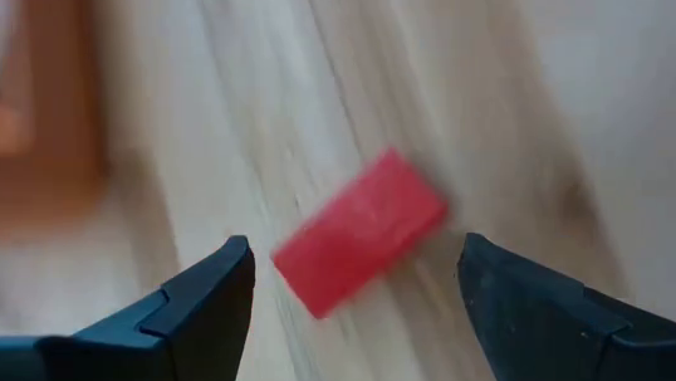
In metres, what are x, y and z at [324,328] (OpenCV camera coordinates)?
(-0.006, 0.059, 0.175)

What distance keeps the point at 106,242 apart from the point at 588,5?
24.6 cm

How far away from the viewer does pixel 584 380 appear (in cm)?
6.5

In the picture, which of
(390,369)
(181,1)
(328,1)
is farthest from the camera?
(181,1)

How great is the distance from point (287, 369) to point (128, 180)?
0.414ft

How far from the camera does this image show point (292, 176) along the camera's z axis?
7.28 inches

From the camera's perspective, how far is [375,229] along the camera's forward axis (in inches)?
5.62

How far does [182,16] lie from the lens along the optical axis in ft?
0.687

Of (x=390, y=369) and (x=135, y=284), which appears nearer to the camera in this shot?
(x=390, y=369)

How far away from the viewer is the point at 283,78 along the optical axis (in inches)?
7.49

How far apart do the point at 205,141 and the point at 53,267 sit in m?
0.117

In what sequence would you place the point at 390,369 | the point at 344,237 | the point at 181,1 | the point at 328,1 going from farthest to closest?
1. the point at 181,1
2. the point at 328,1
3. the point at 390,369
4. the point at 344,237

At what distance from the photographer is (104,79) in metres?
0.220

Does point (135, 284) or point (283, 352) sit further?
point (135, 284)

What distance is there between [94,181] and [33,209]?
1.22 inches

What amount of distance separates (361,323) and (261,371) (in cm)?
5.1

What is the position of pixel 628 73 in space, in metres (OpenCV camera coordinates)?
(0.106, -0.043, 0.152)

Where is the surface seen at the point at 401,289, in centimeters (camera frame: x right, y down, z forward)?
(2.6, 4.0, 16.7)

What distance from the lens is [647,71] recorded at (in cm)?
15.1

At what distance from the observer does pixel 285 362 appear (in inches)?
7.00

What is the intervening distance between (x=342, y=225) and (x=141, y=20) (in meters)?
0.169

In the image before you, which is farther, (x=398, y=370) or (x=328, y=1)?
(x=328, y=1)

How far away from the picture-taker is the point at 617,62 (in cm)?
15.3
